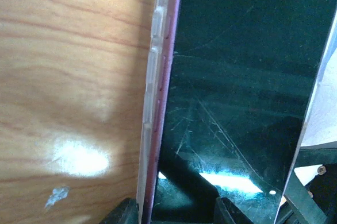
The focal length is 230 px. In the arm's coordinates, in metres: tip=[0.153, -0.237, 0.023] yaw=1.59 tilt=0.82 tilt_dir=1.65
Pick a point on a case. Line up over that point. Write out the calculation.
Case: at (150, 77)
Spot straight below the gripper: (173, 209)
Gap right in the picture: about 0.002 m
Gap up in the picture: about 0.054 m
Picture right, in the arm's axes = (cos(yaw), sin(yaw)) = (cos(1.59), sin(1.59)) = (-0.019, 1.000)
Picture up, in the arm's axes = (-sin(yaw), cos(yaw)) = (-1.000, -0.019)
Move = gap right * picture right + gap up * picture up = 0.002 * (-0.019, 1.000) + 0.054 * (-1.000, -0.019) = (-0.054, 0.001) m
New position = tip + move = (0.153, -0.237) + (-0.054, 0.001) = (0.099, -0.236) m
Length of the move = sqrt((-0.054)^2 + 0.001^2) = 0.054 m
Already lined up (within 0.02 m)? 0.054 >= 0.02, so no
